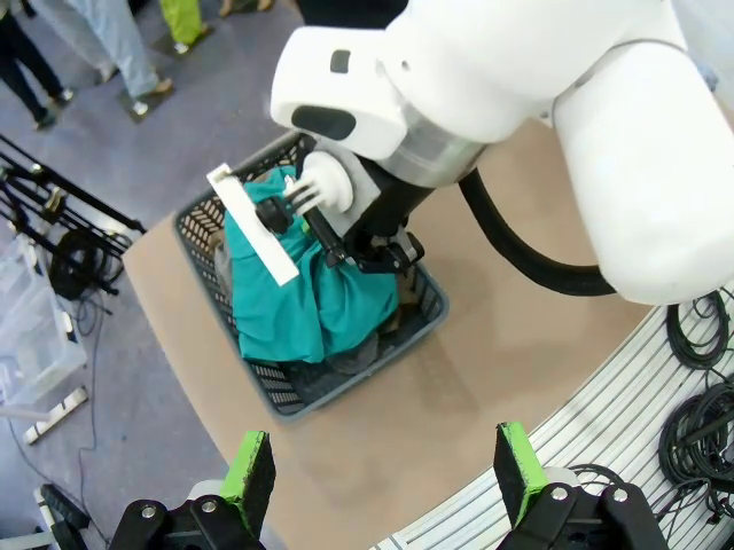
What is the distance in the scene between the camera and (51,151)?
1.921 m

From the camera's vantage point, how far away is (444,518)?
0.584 metres

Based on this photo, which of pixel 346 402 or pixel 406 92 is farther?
pixel 346 402

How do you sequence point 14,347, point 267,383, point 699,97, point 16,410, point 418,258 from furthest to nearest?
point 14,347, point 16,410, point 267,383, point 418,258, point 699,97

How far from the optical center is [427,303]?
0.499 meters

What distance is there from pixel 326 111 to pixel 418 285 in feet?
1.058

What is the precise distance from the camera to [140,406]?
143.6 centimetres

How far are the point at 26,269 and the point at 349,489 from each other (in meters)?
1.986

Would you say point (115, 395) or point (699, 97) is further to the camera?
point (115, 395)

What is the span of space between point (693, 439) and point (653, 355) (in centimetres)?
18.0

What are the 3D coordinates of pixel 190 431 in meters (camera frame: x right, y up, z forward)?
(-0.652, -0.584, 1.395)

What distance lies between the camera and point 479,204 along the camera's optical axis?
29.4 cm

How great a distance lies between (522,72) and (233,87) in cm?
203.6

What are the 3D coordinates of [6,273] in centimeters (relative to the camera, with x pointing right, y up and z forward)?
(-182.7, 1.2, 155.2)

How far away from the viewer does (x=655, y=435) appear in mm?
586

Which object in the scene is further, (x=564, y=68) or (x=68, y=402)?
(x=68, y=402)

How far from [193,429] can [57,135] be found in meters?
1.974

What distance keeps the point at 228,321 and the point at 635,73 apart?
0.446m

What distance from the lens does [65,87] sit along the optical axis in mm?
2095

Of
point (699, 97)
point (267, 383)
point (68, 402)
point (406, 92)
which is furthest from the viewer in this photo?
point (68, 402)

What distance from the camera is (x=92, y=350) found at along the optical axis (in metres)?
1.518

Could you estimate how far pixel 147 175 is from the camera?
5.762ft

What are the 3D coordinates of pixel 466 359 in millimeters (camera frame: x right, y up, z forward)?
(134, -111, 534)
